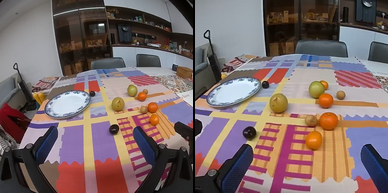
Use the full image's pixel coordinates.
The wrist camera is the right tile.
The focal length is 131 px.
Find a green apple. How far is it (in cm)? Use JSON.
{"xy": [317, 89], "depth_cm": 37.0}
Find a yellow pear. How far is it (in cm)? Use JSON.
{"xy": [278, 103], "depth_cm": 31.3}
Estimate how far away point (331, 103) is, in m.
0.34
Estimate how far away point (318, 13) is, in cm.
122.6
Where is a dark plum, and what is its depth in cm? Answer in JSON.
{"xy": [249, 133], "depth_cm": 25.0}
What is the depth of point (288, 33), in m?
1.37
